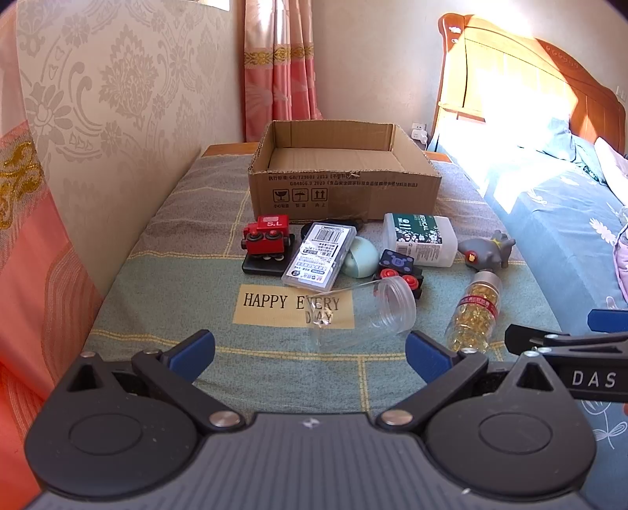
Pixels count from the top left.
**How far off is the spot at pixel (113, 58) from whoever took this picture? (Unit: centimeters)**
23.5 cm from the camera.

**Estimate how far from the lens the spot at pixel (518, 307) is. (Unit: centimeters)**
Close to 28.8 cm.

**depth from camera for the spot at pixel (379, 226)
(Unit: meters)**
Looks like 0.392 m.

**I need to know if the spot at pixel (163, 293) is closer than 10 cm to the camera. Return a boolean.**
False

